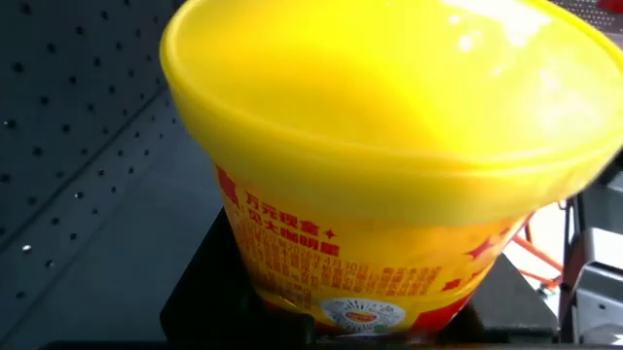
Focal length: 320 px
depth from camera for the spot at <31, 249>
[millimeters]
225 millimeters
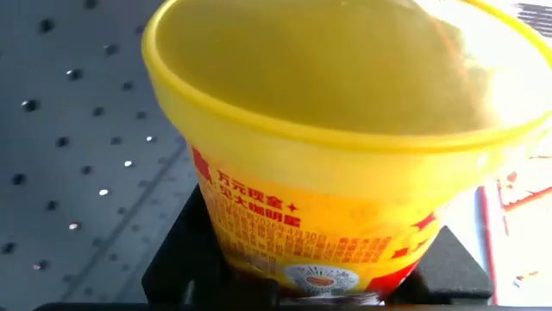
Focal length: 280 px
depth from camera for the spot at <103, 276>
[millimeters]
200 millimeters
